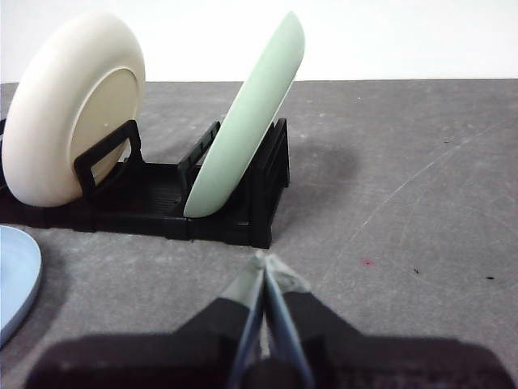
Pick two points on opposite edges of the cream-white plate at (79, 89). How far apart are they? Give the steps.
Actual size ≈ 17.9 cm
Opposite edges: (11, 191), (127, 27)
Size in pixels = √((127 - 11)² + (191 - 27)²) = 201 px
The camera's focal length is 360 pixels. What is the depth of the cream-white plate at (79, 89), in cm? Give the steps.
Depth = focal length · actual size / size in pixels = 360 · 17.9 / 201 = 32.1 cm
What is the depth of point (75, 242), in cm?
35.5
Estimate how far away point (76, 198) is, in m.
0.362
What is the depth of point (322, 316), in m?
0.087
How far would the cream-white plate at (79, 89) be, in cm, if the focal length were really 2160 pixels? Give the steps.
Depth = focal length · actual size / size in pixels = 2160 · 17.9 / 201 = 192.4 cm
